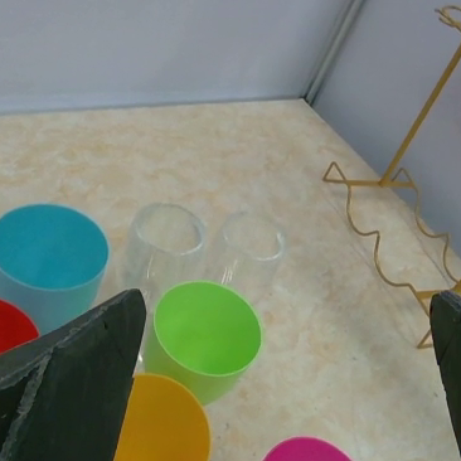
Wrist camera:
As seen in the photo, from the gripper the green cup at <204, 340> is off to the left.
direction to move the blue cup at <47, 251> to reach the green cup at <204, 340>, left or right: right
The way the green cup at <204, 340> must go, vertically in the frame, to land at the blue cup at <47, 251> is up.
